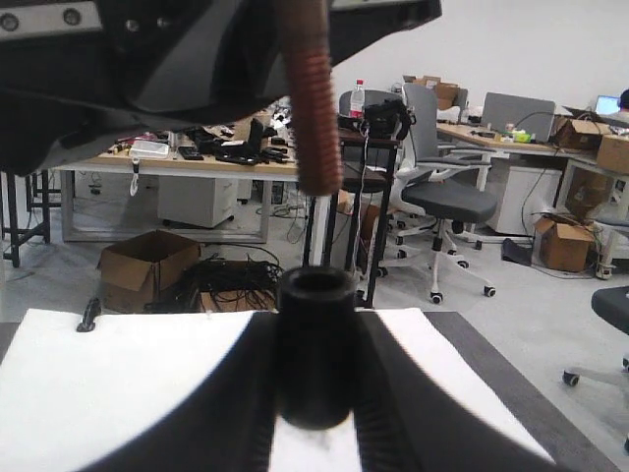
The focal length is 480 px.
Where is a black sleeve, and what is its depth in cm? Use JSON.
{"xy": [314, 344], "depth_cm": 10.3}
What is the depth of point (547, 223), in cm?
326.4
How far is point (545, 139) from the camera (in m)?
3.310
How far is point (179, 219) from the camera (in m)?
3.182
